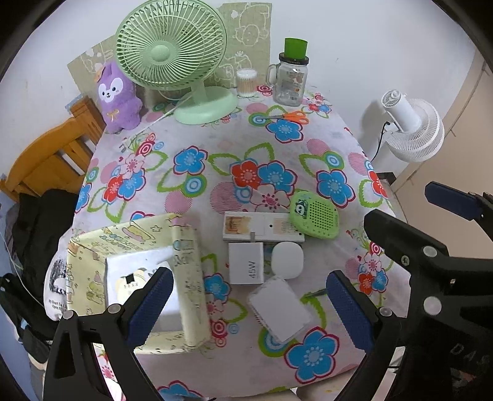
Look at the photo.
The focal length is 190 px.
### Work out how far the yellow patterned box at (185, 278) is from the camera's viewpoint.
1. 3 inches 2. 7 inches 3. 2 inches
2

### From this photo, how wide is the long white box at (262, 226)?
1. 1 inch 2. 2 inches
2

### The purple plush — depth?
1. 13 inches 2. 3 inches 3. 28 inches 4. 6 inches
1

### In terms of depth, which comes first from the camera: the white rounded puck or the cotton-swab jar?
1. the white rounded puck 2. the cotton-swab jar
1

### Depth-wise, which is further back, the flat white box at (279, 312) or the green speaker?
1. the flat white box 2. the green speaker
2

